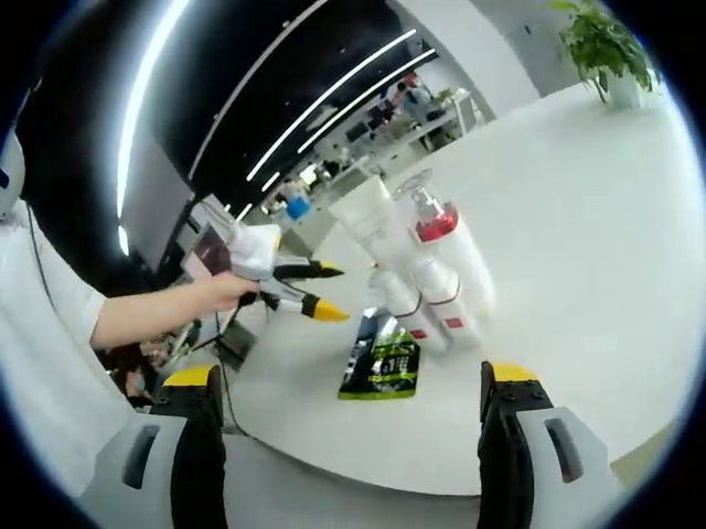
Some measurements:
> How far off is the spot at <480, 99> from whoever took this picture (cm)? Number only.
184.7
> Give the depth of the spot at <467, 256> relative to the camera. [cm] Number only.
18.6
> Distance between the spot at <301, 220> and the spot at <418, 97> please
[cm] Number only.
308.2
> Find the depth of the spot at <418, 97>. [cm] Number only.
326.9
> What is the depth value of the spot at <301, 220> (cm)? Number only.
293.8
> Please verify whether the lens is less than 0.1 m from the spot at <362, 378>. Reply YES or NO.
NO
